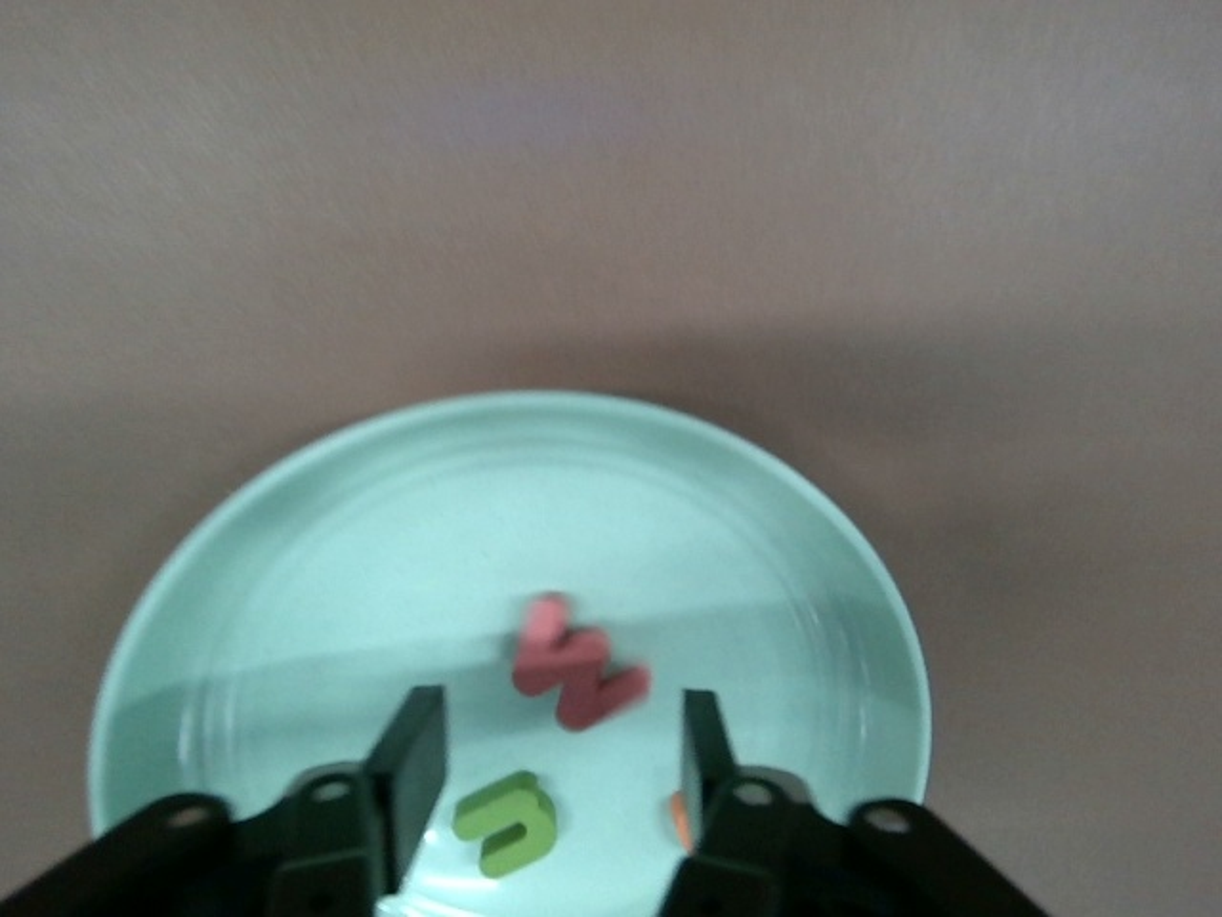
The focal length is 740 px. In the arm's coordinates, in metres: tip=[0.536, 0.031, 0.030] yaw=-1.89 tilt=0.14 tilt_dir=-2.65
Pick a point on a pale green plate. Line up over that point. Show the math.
Pale green plate: at (375, 568)
Where the gripper would land: (562, 675)
Gap right in the picture ≈ -0.044 m
Gap up in the picture ≈ 0.031 m
Picture right, in the arm's axes = (cos(yaw), sin(yaw)) = (cos(-1.89), sin(-1.89)) = (-0.314, -0.949)
Picture up, in the arm's axes = (-sin(yaw), cos(yaw)) = (0.949, -0.314)
Move = gap right * picture right + gap up * picture up = -0.044 * (-0.314, -0.949) + 0.031 * (0.949, -0.314) = (0.043, 0.032) m
Goal = tip + move = (0.536, 0.031) + (0.043, 0.032) = (0.579, 0.063) m
Distance to move = sqrt(0.043^2 + 0.032^2) = 0.054 m
Lined up to begin with (within 0.02 m)? 0.054 >= 0.02, so no
